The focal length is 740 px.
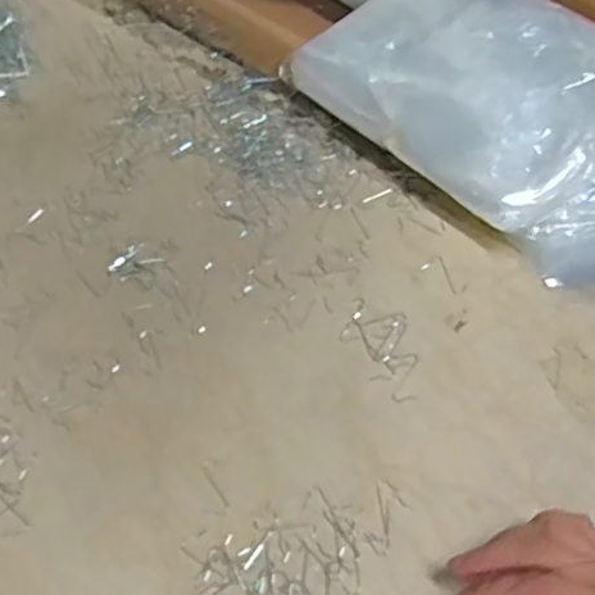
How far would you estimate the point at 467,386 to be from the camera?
469mm

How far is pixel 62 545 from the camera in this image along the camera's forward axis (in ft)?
1.423

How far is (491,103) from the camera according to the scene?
52.1cm

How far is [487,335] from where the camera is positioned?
0.488 m

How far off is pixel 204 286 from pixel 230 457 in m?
0.127

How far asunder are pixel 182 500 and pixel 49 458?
0.289ft

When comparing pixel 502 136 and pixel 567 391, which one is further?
pixel 502 136

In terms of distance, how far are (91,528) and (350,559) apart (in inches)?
5.92

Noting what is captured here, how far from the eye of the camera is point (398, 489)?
1.423 feet

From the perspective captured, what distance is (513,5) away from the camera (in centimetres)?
56.8

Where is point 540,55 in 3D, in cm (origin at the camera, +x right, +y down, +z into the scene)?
(18.2, -18.0, 53.6)

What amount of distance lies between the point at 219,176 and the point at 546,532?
0.353 metres

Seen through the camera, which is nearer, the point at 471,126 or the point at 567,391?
the point at 567,391

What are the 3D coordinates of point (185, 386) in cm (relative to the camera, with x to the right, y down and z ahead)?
(-7.1, 5.8, 48.7)

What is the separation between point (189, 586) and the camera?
1.358 feet

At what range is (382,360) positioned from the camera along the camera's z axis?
1.583ft

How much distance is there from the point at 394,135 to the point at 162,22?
0.267 m

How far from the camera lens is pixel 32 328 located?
517 mm

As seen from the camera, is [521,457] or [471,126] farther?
[471,126]

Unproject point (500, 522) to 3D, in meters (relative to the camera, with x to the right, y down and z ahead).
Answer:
(0.118, 0.130, 0.417)

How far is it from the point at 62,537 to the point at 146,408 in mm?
89
